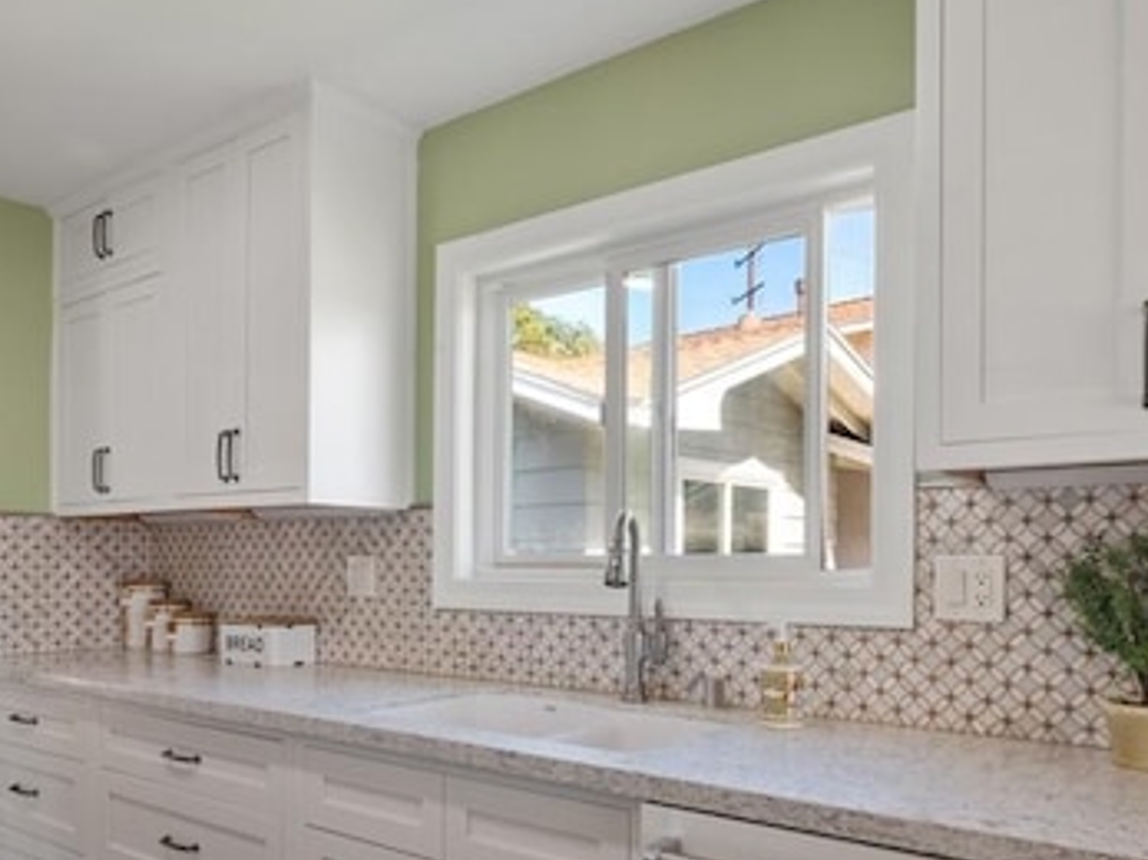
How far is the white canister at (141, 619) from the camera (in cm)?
335.9
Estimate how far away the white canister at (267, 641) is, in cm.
285.4
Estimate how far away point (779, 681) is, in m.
1.845
